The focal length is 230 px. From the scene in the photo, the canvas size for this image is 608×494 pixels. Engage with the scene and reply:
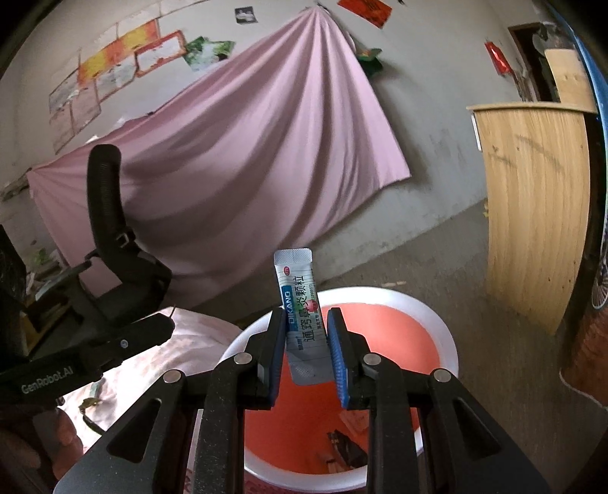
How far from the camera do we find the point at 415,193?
125.8 centimetres

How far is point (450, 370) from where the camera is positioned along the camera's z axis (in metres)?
0.162

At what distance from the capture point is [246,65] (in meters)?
0.809

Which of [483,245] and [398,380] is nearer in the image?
[398,380]

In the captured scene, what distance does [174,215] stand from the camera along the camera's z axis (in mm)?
913

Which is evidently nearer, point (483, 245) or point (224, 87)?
point (224, 87)

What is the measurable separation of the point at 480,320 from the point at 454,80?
1650 mm

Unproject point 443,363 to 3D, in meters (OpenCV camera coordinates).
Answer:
(0.139, 0.107, 0.179)

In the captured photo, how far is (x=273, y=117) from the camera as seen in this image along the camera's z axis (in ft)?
2.983

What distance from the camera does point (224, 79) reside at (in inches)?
31.71

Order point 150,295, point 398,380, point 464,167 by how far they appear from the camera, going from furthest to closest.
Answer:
point 464,167 → point 150,295 → point 398,380

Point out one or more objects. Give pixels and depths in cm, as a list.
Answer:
- black office chair (114,247): 53.5 cm

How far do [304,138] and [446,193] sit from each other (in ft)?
3.391

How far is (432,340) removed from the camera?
21.6cm

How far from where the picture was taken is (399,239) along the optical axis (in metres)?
1.324

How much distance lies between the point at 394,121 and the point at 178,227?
1258mm

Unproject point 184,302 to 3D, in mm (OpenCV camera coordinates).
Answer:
(-574, 241, 1037)

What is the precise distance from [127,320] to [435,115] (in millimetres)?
1870
